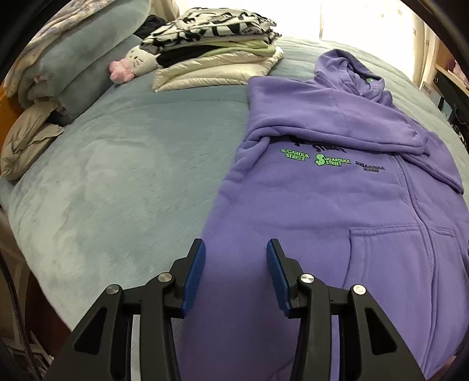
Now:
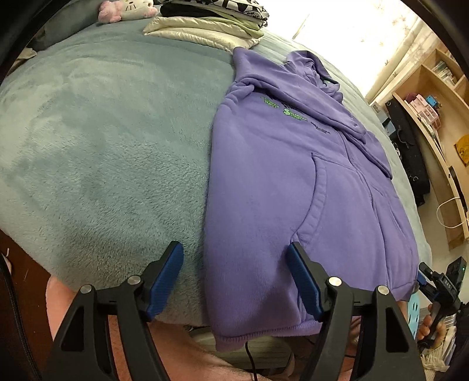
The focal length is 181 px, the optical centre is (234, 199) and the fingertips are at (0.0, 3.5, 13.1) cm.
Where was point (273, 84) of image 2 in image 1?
[295, 124]
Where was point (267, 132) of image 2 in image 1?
[282, 220]
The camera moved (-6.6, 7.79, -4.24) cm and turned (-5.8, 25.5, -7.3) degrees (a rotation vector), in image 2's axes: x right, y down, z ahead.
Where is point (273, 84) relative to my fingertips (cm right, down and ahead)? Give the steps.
In image 1: (295, 124)
Lens distortion: significant, but it mostly cancels in the depth
Without the rotation = (295, 124) rotated by (5.8, -25.5, 7.3) degrees = (223, 110)
Parallax in x = 223 - 273 = -50 px
Pixels from centre = 223 - 234 = -11 px
Depth = (focal length * move right - pixels from centre * move ahead) / parallax = (181 * (-6.6) - (-11) * (-4.24)) / (-50) = (-1194.6 - 46.64) / (-50) = -1241.24 / (-50) = 24.8 cm
Right of the camera: about 6.5 cm
Down from the camera: about -18.7 cm
From the fingertips = (right, down, depth) - fingertips = (6.5, -18.7, 24.8) - (0.0, 3.5, 13.1) = (6.5, -22.2, 11.7) cm
Between the fingers? no
